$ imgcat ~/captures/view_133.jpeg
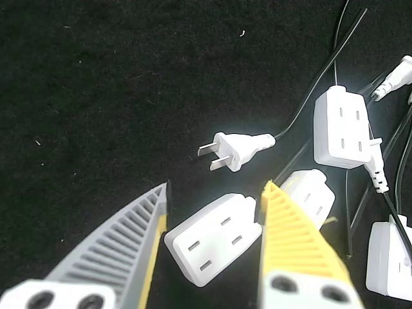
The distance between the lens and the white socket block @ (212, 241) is 14.6 cm.
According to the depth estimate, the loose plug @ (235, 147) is 15.9 cm from the camera.
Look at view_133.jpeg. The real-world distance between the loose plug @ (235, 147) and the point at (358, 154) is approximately 7.6 cm.
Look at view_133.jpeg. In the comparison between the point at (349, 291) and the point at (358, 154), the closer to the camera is the point at (349, 291).
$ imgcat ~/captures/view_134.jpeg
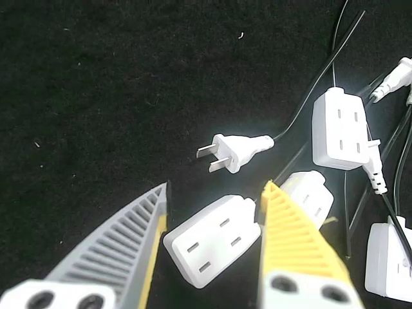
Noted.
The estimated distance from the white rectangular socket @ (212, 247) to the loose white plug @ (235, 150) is 5.2 cm.
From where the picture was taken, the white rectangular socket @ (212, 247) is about 14.6 cm away.
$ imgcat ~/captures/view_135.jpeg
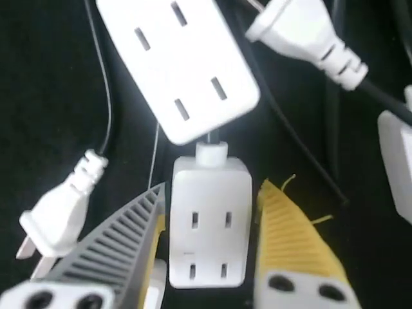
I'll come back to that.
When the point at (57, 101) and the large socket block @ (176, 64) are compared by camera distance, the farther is the point at (57, 101).
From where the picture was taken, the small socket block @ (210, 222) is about 9.4 cm away.
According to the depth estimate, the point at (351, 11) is 9.2 cm from the camera.
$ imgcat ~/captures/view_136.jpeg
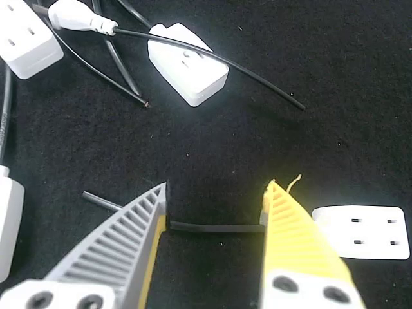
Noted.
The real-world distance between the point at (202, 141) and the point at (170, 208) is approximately 4.6 cm.
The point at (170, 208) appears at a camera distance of 16.8 cm.
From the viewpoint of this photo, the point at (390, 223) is 16.6 cm away.
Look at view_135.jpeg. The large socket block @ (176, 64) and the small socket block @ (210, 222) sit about 5.1 cm from each other.
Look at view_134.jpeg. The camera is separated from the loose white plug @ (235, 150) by 15.9 cm.
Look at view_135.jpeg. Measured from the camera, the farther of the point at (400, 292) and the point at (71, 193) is the point at (400, 292).
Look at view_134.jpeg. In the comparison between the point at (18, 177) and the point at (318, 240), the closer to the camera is the point at (318, 240).
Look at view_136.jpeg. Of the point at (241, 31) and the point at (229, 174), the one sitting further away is the point at (241, 31).
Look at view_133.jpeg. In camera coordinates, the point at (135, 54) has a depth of 16.1 cm.
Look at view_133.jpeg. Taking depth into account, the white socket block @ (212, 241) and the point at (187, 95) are 8.1 cm apart.
